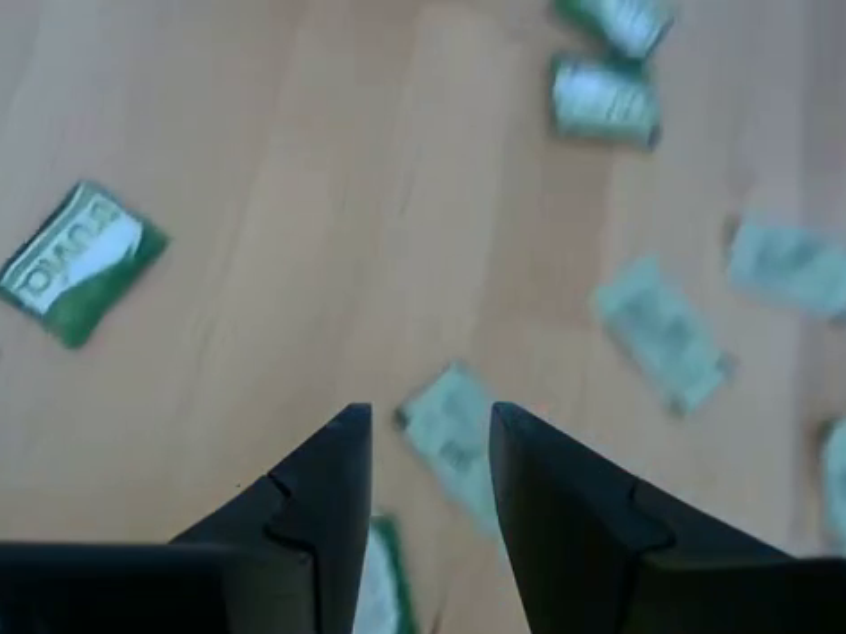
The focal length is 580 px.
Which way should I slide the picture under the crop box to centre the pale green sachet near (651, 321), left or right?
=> Left.
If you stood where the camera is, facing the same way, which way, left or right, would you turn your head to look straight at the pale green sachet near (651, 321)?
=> Right.
